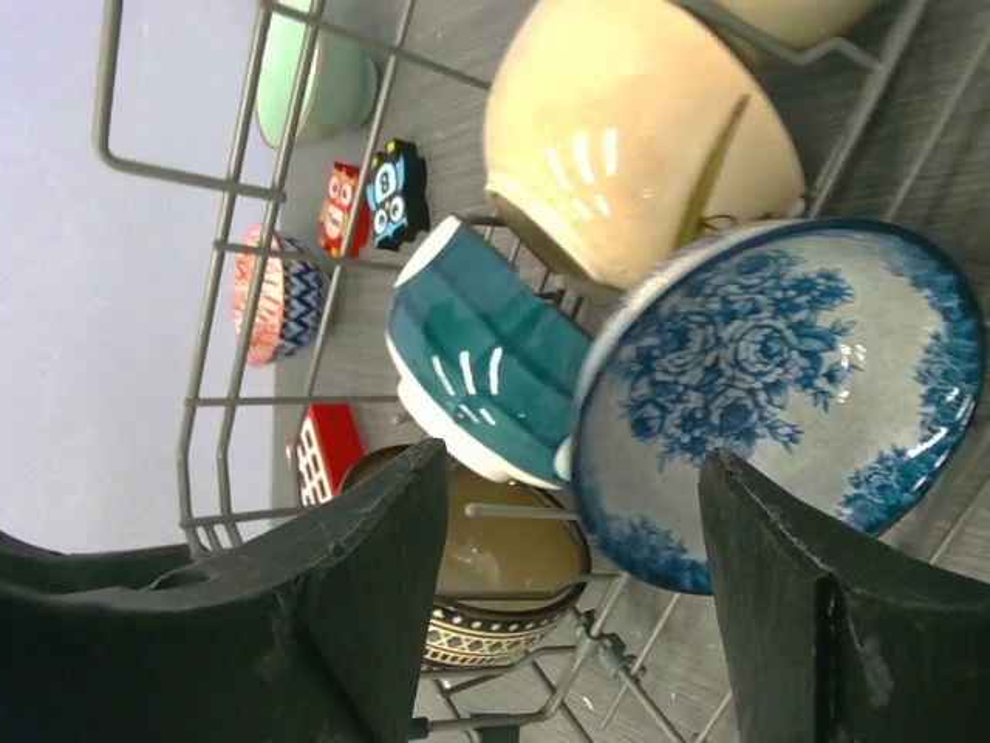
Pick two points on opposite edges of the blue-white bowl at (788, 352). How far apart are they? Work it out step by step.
Actual size ≈ 11.3 cm
Edge pixels: (569, 464), (979, 319)
Size in the image = √((979 - 569)² + (464 - 319)²) = 435 px
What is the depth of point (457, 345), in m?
0.208
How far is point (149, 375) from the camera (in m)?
0.660
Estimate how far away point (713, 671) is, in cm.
30.2
